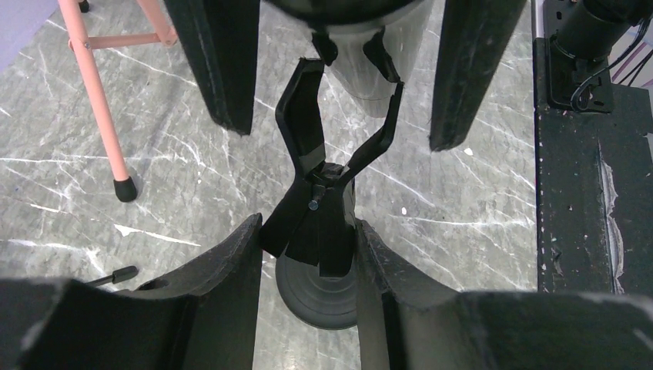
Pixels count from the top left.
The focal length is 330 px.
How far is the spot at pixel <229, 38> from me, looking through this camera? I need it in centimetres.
Around 6.7 cm.
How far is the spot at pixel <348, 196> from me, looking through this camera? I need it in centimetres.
Around 14.6 cm.
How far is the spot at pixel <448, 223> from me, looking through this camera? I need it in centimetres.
Around 34.1 cm.
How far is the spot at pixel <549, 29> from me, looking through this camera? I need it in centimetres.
Around 44.3 cm.
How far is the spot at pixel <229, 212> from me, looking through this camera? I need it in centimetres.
Around 35.6 cm.
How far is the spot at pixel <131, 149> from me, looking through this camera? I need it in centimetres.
Around 39.5 cm.
